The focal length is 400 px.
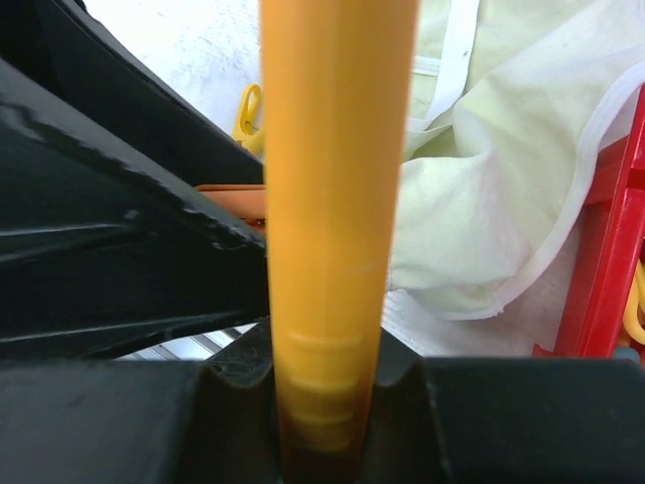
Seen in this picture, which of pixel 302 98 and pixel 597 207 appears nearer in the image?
pixel 302 98

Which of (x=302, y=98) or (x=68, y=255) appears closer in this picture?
(x=302, y=98)

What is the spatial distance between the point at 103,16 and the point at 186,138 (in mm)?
289

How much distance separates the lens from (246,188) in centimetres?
10.5

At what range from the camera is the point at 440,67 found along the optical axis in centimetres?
22.7

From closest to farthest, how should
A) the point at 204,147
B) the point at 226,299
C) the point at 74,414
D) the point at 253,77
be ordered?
the point at 74,414
the point at 226,299
the point at 204,147
the point at 253,77

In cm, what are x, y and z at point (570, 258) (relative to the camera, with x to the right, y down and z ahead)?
(13.3, 1.0, 20.9)

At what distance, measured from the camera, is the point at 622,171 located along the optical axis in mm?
138

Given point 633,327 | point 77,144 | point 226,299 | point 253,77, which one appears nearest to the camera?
point 77,144

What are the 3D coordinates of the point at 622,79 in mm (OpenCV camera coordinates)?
(108, -58, 140)

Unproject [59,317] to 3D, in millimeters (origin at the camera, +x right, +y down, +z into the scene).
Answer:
(-48, 14, 72)

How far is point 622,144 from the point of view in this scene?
14.7 centimetres

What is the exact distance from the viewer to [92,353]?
73 mm

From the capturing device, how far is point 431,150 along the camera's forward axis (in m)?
0.227

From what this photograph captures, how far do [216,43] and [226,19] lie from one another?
0.018m

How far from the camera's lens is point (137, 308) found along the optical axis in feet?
0.251

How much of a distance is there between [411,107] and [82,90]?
181mm

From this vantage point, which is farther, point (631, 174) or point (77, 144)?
point (631, 174)

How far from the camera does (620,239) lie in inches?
5.37

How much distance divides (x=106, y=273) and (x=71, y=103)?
61 mm

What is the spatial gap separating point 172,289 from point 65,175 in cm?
2.7

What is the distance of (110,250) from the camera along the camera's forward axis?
7.0 cm

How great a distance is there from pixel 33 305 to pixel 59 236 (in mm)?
15
